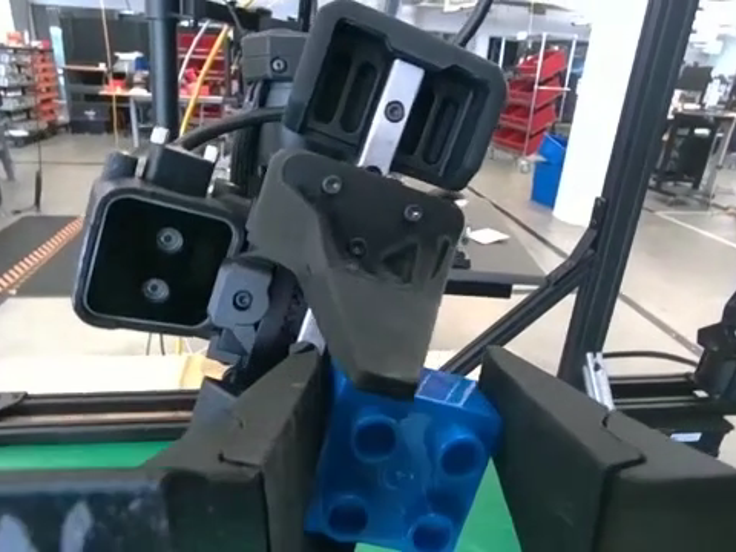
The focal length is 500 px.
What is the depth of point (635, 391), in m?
0.675
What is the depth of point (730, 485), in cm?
4.4
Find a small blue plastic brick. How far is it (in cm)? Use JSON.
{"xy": [404, 460], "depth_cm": 9.5}
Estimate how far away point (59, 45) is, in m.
4.588
